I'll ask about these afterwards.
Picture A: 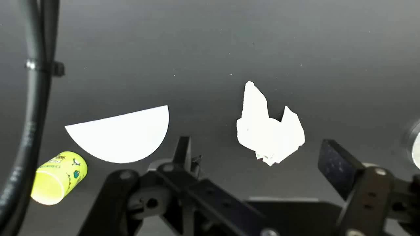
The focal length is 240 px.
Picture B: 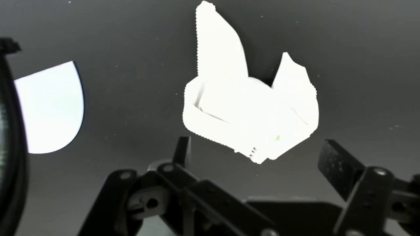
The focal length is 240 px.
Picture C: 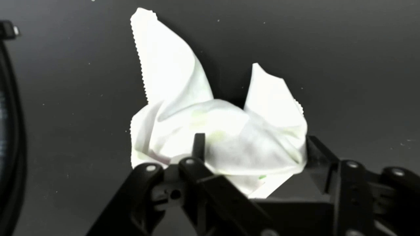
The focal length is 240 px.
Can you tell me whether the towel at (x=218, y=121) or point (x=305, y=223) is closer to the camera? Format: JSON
{"answer": "point (x=305, y=223)"}
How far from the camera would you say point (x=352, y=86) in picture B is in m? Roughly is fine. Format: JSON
{"answer_m": 0.26}
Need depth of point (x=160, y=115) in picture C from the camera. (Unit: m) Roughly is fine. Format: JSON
{"answer_m": 0.17}
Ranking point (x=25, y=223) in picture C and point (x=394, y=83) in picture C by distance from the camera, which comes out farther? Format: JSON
{"answer": "point (x=25, y=223) in picture C"}
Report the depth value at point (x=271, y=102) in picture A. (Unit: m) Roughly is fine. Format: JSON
{"answer_m": 0.52}
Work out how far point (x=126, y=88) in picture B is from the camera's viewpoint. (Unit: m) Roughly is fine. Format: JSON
{"answer_m": 0.31}
